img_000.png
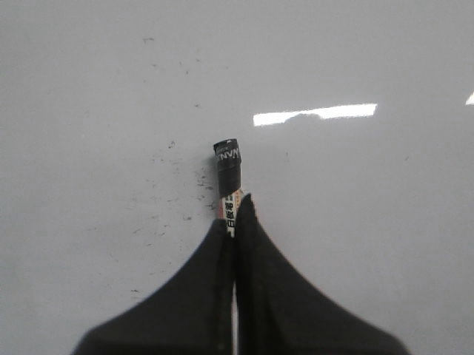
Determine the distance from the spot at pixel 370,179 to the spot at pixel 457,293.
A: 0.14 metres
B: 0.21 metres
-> A
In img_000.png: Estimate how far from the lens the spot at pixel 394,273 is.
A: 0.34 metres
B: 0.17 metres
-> A
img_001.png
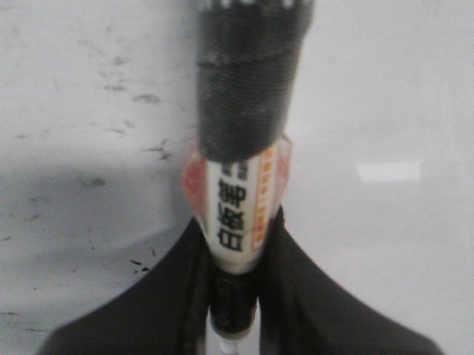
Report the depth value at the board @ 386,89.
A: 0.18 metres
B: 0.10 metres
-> B
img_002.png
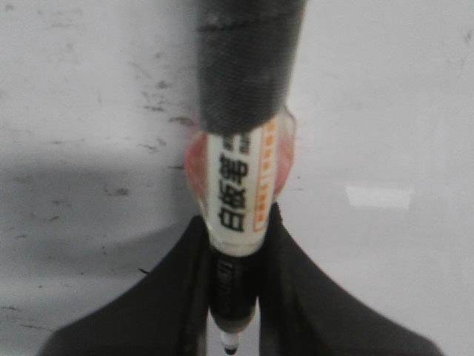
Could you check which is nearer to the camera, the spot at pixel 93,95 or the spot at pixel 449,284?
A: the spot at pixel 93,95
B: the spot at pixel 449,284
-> A
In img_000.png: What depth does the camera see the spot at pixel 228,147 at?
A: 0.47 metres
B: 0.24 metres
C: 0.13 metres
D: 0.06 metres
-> B
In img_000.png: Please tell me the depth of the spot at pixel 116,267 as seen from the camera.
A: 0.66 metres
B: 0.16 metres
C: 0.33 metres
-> C
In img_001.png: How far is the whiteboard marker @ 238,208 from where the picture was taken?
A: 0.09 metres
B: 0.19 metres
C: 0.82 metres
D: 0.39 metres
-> A
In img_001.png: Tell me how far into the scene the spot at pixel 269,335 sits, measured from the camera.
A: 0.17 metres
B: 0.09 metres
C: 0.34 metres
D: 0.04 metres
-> B
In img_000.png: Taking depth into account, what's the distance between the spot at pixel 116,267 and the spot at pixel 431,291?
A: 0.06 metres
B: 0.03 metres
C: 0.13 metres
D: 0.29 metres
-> D
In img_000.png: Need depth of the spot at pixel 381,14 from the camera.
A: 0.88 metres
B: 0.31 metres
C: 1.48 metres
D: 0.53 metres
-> B
